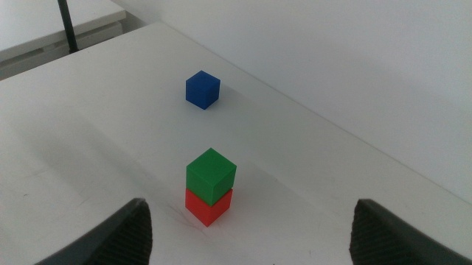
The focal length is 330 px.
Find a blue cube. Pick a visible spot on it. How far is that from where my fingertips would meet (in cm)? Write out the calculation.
Where the fingertips would meet: pixel (254, 220), depth ≈ 11.9 cm
Blue cube: pixel (202, 89), depth ≈ 67.1 cm
Ahead = object depth - fingertip depth = 67.1 - 11.9 = 55.2 cm
Right of the fingertips ≈ -7.5 cm
Down from the fingertips ≈ -11.7 cm
Distance = √(ahead² + right² + down²) = √(55.2² + (-7.5)² + (-11.7)²) = 56.9 cm
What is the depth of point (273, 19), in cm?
68.8
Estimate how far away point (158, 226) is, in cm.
51.0
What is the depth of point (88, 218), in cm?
50.6
